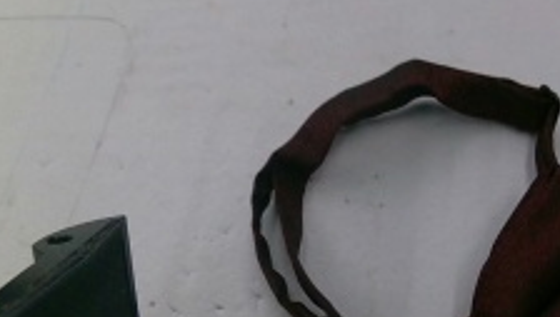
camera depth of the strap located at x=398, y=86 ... 20.1cm
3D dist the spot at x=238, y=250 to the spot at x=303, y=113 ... 6.2cm
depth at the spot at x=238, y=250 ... 19.4cm
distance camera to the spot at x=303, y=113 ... 21.9cm
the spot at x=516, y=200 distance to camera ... 17.5cm
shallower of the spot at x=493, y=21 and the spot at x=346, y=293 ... the spot at x=346, y=293
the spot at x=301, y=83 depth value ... 22.8cm
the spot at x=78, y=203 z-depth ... 22.5cm
